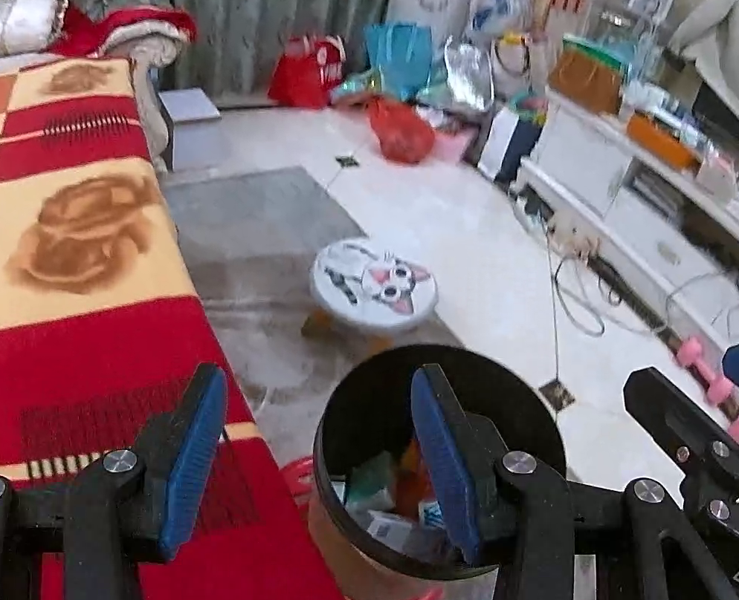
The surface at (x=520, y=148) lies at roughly 1.71 m from the camera.
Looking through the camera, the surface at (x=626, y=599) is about 0.06 m away.
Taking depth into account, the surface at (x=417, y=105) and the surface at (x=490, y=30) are 0.50 m apart.
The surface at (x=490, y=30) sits 1.76 m from the camera.
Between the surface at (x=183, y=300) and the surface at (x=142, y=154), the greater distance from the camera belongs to the surface at (x=142, y=154).
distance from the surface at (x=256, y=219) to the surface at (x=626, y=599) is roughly 1.31 m
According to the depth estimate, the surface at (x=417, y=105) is 1.96 m from the camera.
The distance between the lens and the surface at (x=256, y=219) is 1.28 m.
